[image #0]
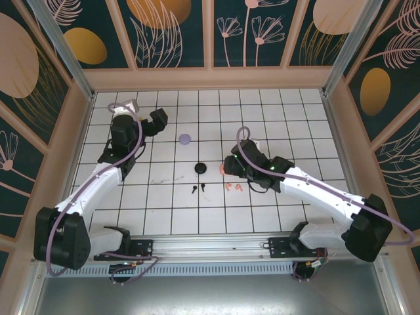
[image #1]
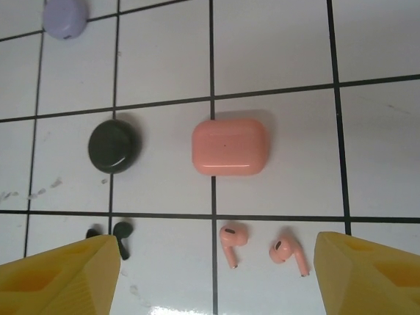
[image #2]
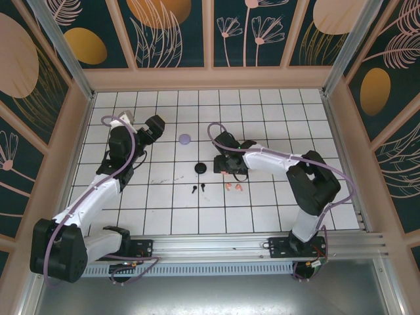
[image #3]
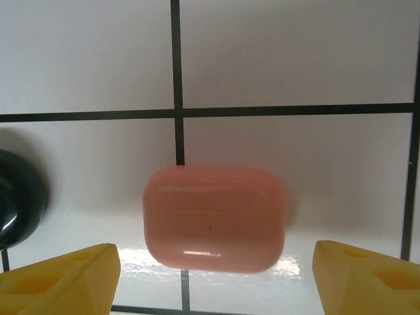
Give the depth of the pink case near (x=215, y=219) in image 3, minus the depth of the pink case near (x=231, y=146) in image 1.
-11.9 cm

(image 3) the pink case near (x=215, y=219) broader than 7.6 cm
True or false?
false

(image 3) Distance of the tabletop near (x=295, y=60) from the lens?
~10.8 cm

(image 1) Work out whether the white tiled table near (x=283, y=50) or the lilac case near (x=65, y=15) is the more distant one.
the lilac case

